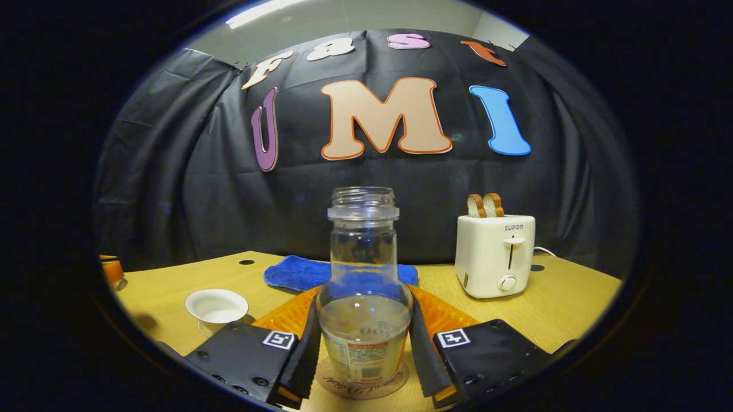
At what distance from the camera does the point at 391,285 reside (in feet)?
0.334

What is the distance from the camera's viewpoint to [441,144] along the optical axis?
0.458 metres

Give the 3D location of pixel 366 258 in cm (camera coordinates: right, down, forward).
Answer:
(-0.1, 3.0, 9.6)

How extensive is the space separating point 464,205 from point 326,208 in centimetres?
40.9

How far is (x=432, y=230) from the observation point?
49.3 centimetres

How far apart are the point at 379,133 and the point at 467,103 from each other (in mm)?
319

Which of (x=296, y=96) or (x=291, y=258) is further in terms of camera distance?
(x=296, y=96)

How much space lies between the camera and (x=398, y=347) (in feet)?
0.288

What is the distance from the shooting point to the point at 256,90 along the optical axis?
58.7 centimetres

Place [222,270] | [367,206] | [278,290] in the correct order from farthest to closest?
1. [222,270]
2. [278,290]
3. [367,206]

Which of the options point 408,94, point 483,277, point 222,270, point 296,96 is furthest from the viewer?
point 296,96

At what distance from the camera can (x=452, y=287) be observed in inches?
13.50

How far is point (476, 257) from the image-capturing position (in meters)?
0.272

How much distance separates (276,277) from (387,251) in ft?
1.152

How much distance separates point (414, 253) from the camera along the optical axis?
1.688 feet

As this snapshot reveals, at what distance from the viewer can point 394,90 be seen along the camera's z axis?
0.469m

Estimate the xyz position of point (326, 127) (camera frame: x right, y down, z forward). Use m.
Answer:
(-0.135, -0.305, 0.523)

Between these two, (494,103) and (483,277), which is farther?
(494,103)

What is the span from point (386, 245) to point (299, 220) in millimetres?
538

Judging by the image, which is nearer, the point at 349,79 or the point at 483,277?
the point at 483,277

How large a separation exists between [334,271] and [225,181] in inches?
33.94

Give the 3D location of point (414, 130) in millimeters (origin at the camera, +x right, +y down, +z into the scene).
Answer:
(136, -263, 469)

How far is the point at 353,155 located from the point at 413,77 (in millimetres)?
395
